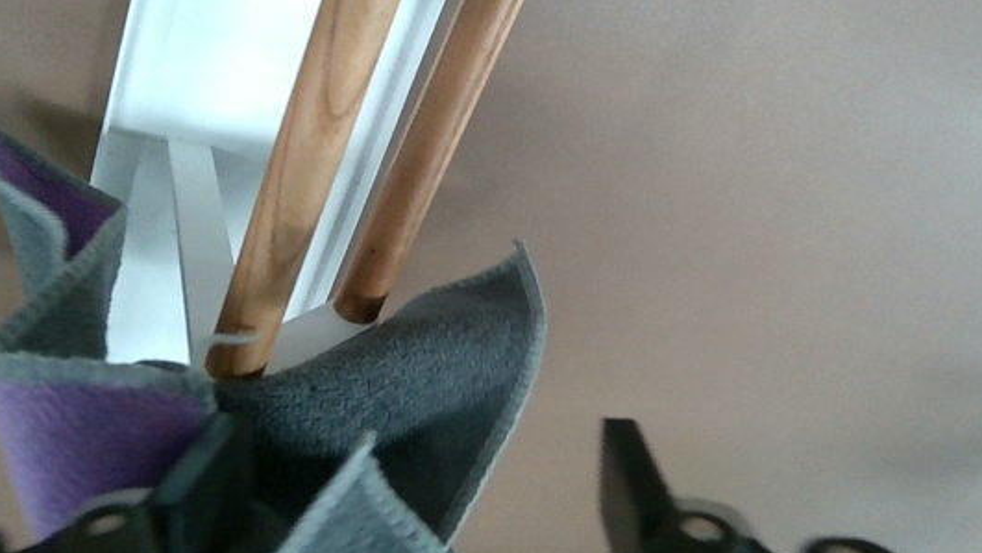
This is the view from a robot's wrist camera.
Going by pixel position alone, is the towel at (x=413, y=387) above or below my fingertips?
above
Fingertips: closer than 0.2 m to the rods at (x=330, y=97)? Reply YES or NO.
YES
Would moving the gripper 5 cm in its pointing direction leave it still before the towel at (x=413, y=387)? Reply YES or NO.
NO
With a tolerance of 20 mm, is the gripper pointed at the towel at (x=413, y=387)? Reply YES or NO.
YES
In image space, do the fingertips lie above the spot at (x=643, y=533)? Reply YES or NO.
YES
